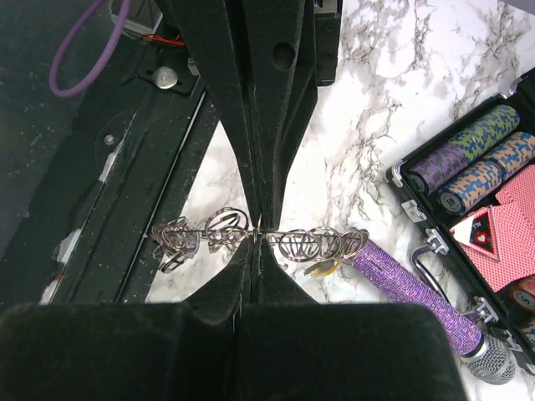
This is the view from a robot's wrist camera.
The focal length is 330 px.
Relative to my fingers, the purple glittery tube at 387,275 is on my right.
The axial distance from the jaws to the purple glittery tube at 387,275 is 90 mm.
